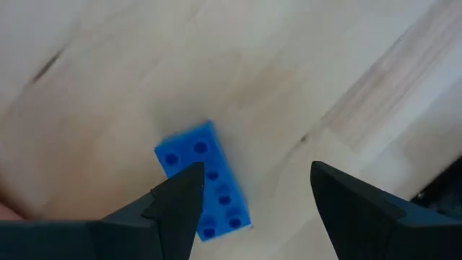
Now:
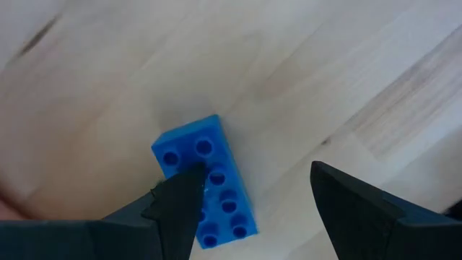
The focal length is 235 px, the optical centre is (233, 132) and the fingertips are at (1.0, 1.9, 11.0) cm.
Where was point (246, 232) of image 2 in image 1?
[241, 224]
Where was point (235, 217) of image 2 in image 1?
[230, 209]
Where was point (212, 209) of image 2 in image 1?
[209, 203]
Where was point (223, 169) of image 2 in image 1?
[217, 166]
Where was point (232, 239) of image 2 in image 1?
[228, 230]
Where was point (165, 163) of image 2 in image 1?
[167, 163]
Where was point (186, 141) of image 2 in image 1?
[185, 143]
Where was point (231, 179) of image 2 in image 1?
[224, 175]
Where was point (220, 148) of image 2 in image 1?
[214, 148]
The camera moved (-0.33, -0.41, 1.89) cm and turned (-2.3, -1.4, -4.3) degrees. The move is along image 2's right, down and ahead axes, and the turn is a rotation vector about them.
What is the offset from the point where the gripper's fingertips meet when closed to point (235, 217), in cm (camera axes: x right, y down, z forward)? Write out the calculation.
In image 1: (230, 209)
Lens distortion: small
Corrected for the turn = (230, 209) rotated by (2.3, 1.4, 4.3) degrees = (230, 198)
Disparity in y = 198 − 217 = -19 px
Pixels from centre = 198 − 132 = 66 px
Depth = (focal length × move down − pixels from centre × move ahead) ÷ disparity = (235 × (-0.41) − 66 × 1.89) ÷ (-19) = (-96.35 − 124.74) ÷ (-19) = -221.09 ÷ (-19) = 11.6 cm
Right of the camera = (x − centre x) × depth ÷ focal length = (235 − 233) × 11.6 ÷ 235 = 0.1 cm
Down from the camera = (y − centre y) × depth ÷ focal length = (217 − 132) × 11.6 ÷ 235 = 4.2 cm
From the fingertips = (right, down, depth) − fingertips = (0.1, 4.2, 11.6) − (1.0, 1.9, 11.0) = (-0.9, 2.3, 0.6) cm
Between the fingers? no
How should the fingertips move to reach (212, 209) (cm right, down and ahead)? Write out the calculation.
In image 1: (209, 203)
Lens distortion: small
Corrected for the turn = (209, 203) rotated by (2.3, 1.4, 4.3) degrees = (210, 191)
Disparity in y = 191 − 209 = -18 px
Pixels from centre = 191 − 132 = 59 px
Depth = (focal length × move down − pixels from centre × move ahead) ÷ disparity = (235 × (-0.41) − 59 × 1.89) ÷ (-18) = (-96.35 − 111.51) ÷ (-18) = -207.86 ÷ (-18) = 11.5 cm
Right of the camera = (x − centre x) × depth ÷ focal length = (212 − 233) × 11.5 ÷ 235 = -1.0 cm
Down from the camera = (y − centre y) × depth ÷ focal length = (209 − 132) × 11.5 ÷ 235 = 3.8 cm
From the fingertips = (right, down, depth) − fingertips = (-1.0, 3.8, 11.5) − (1.0, 1.9, 11.0) = (-2.0, 1.9, 0.5) cm
Between the fingers? no
